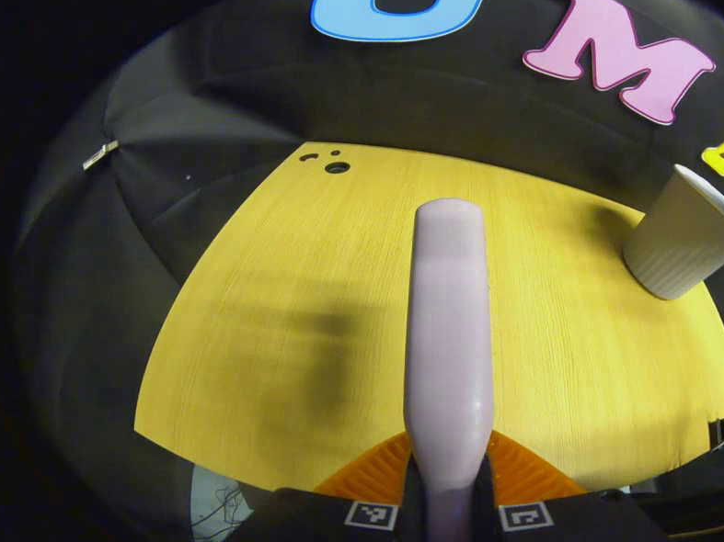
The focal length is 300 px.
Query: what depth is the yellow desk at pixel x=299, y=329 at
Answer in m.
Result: around 0.350 m
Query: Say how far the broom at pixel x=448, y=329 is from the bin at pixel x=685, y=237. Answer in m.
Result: around 0.498 m
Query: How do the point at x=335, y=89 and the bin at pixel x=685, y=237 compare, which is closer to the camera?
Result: the bin at pixel x=685, y=237
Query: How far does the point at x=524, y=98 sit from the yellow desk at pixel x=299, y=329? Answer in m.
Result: around 0.569 m
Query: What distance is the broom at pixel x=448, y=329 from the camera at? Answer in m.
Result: around 0.106 m
